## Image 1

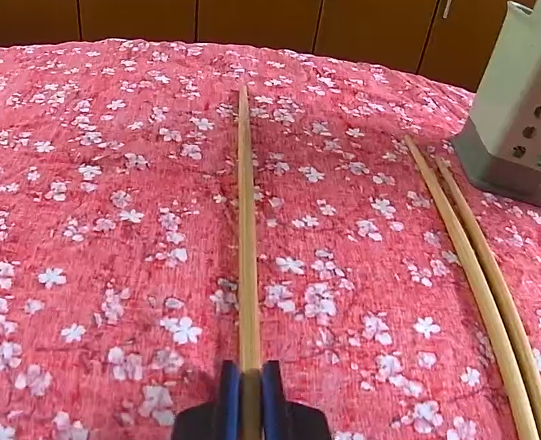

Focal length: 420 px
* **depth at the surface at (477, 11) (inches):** 45.7
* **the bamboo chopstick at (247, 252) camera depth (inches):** 6.3
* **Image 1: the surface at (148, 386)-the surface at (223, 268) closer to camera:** surface at (148, 386)
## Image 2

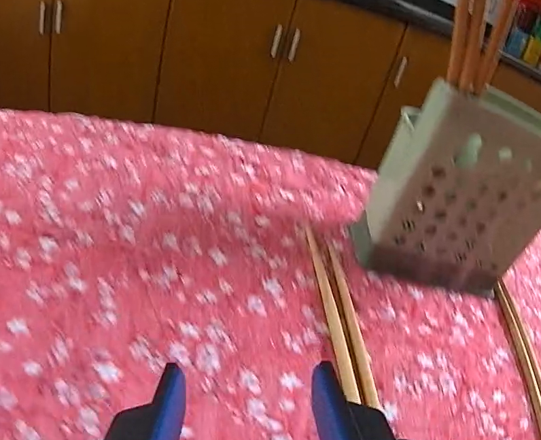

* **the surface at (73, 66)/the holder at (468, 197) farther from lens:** surface at (73, 66)
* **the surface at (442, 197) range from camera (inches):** 10.0
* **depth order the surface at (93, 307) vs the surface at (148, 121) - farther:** surface at (148, 121)
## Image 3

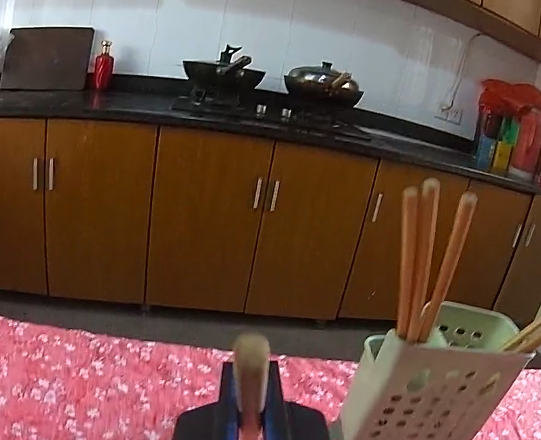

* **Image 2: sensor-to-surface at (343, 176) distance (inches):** 15.3
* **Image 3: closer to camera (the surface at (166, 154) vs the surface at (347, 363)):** surface at (347, 363)
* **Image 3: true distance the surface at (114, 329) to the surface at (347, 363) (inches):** 45.3
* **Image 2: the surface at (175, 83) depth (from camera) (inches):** 51.3
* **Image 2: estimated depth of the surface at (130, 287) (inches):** 8.7
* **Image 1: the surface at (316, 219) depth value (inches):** 7.2
